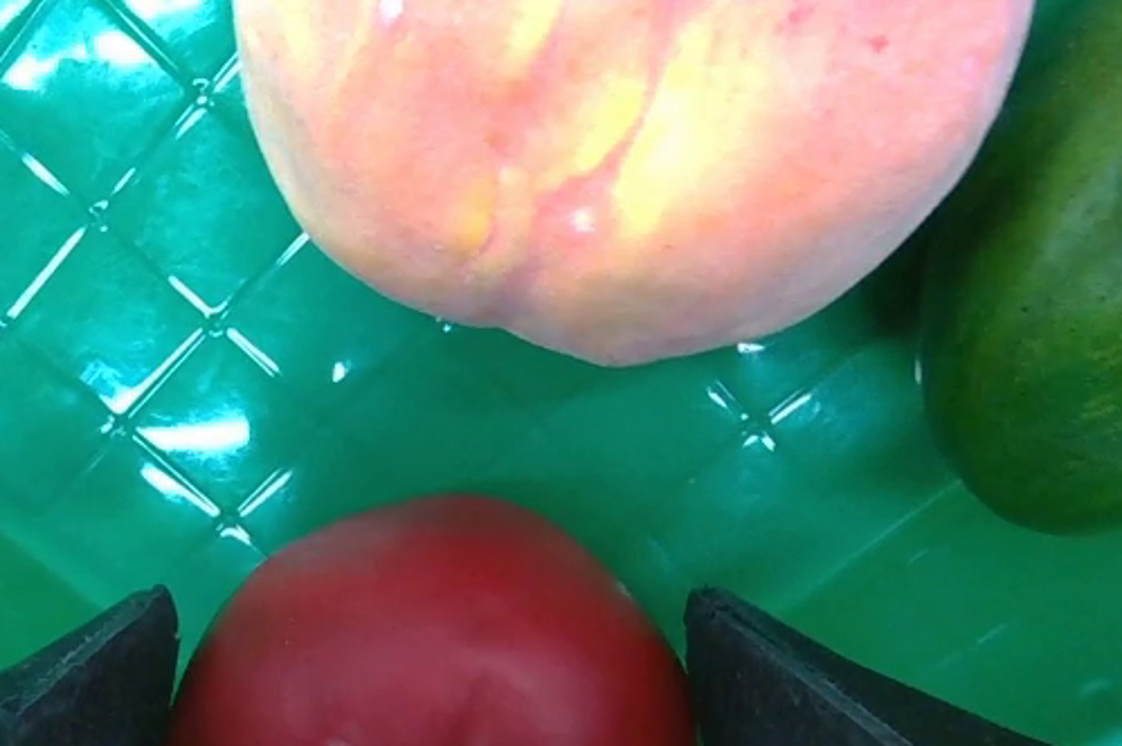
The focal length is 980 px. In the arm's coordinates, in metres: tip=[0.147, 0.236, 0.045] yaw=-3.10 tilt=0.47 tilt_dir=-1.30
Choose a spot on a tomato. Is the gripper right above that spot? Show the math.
Tomato: at (437, 740)
Where the gripper would land: (432, 635)
Gap right in the image ≈ 0.004 m
Gap up in the image ≈ 0.001 m
Image right, in the arm's axes = (cos(yaw), sin(yaw)) = (cos(-3.10), sin(-3.10)) = (-0.999, -0.042)
Image up, in the arm's axes = (-sin(yaw), cos(yaw)) = (0.042, -0.999)
Move = gap right × image right + gap up × image up = 0.004 × (-0.999, -0.042) + 0.001 × (0.042, -0.999) = (-0.004, -0.001) m
New position = tip + move = (0.147, 0.236) + (-0.004, -0.001) = (0.143, 0.235) m
Length of the move = √((-0.004)² + (-0.001)²) = 0.004 m
Lined up (within 0.02 m)? 0.004 < 0.02, so yes
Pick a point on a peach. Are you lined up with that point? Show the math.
Peach: at (621, 117)
Where the gripper would land: (432, 635)
Gap right in the image ≈ 0.021 m
Gap up in the image ≈ 0.074 m
Image right, in the arm's axes = (cos(yaw), sin(yaw)) = (cos(-3.10), sin(-3.10)) = (-0.999, -0.042)
Image up, in the arm's axes = (-sin(yaw), cos(yaw)) = (0.042, -0.999)
Move = gap right × image right + gap up × image up = 0.021 × (-0.999, -0.042) + 0.074 × (0.042, -0.999) = (-0.018, -0.075) m
New position = tip + move = (0.147, 0.236) + (-0.018, -0.075) = (0.129, 0.161) m
Length of the move = √((-0.018)² + (-0.075)²) = 0.077 m
Lined up (within 0.02 m)? 0.077 ≥ 0.02, so no
